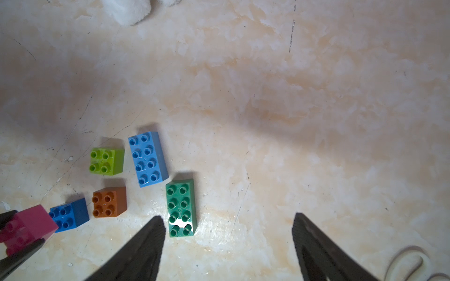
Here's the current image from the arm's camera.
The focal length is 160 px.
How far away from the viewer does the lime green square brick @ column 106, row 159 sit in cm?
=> Approx. 20.6 cm
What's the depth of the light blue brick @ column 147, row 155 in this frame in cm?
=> Approx. 20.4 cm
